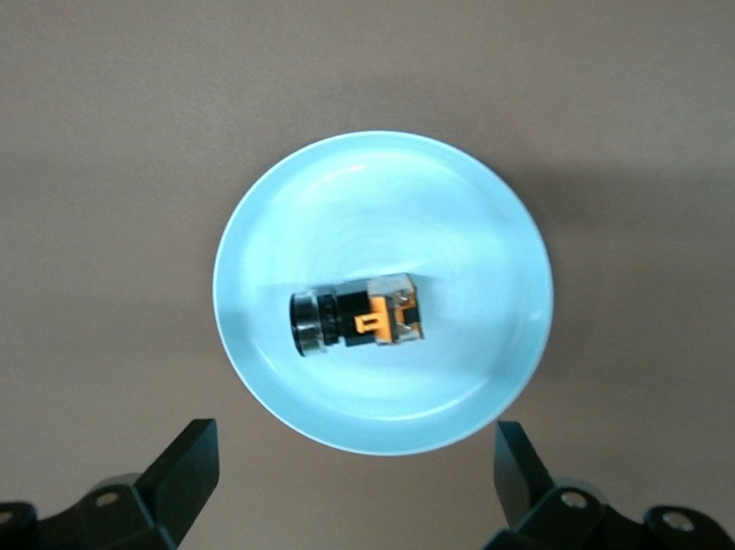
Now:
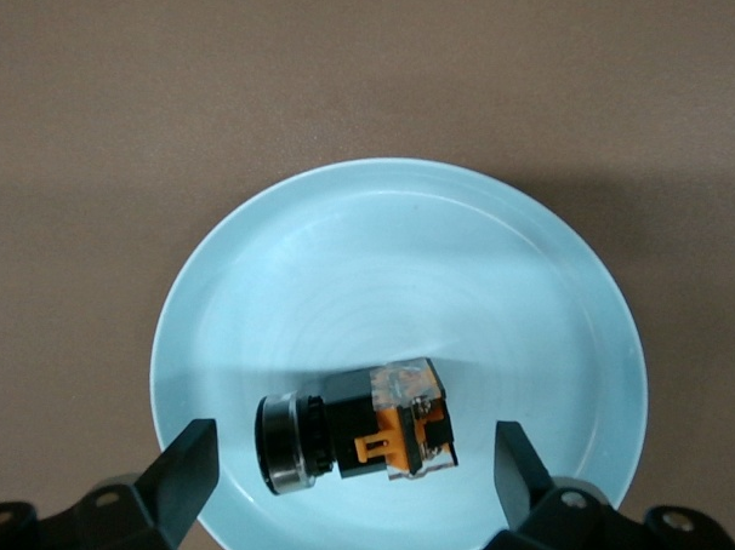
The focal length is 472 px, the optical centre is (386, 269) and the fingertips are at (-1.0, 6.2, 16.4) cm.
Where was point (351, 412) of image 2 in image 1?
[353, 300]
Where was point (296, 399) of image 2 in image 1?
[316, 294]
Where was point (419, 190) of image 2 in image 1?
[405, 155]
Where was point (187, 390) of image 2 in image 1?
[237, 292]
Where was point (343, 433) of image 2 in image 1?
[347, 314]
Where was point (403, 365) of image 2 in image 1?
[389, 276]
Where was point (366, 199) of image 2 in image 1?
[369, 159]
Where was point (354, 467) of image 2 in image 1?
[355, 336]
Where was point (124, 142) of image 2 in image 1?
[194, 112]
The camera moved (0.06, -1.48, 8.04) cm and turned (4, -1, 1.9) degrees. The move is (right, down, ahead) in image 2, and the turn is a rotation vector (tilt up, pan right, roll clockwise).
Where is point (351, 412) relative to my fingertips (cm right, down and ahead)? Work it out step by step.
In image 1: (353, 300)
Lens distortion: small
Without the rotation = (353, 300) rotated by (-4, 1, -1.9) degrees = (363, 334)
Shift in y = 334 − 412 = -78 px
Pixels from centre = 334 − 269 = 65 px
Depth = (focal length × move down − pixels from centre × move ahead) / shift = (472 × (-1.48) − 65 × 8.04) / (-78) = (-698.56 − 522.6) / (-78) = -1221.16 / (-78) = 15.7 cm
Right of the camera = (x − centre x) × depth / focal length = (351 − 386) × 15.7 / 472 = -1.2 cm
Down from the camera = (y − centre y) × depth / focal length = (412 − 269) × 15.7 / 472 = 4.8 cm
Offset = (right, down, depth) − fingertips = (-1.2, 4.8, 15.7) − (-1.0, 6.2, 16.4) = (-0.2, -1.4, -0.7) cm
If I closed now, would that point be between the fingertips? maybe
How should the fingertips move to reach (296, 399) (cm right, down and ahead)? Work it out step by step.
In image 1: (316, 294)
Lens distortion: small
Without the rotation = (316, 294) rotated by (-4, 1, -1.9) degrees = (325, 329)
Shift in y = 329 − 399 = -70 px
Pixels from centre = 329 − 269 = 60 px
Depth = (focal length × move down − pixels from centre × move ahead) / shift = (472 × (-1.48) − 60 × 8.04) / (-70) = (-698.56 − 482.4) / (-70) = -1180.96 / (-70) = 16.9 cm
Right of the camera = (x − centre x) × depth / focal length = (296 − 386) × 16.9 / 472 = -3.2 cm
Down from the camera = (y − centre y) × depth / focal length = (399 − 269) × 16.9 / 472 = 4.7 cm
Offset = (right, down, depth) − fingertips = (-3.2, 4.7, 16.9) − (-1.0, 6.2, 16.4) = (-2.2, -1.5, 0.5) cm
If I closed now, would that point be between the fingertips? maybe
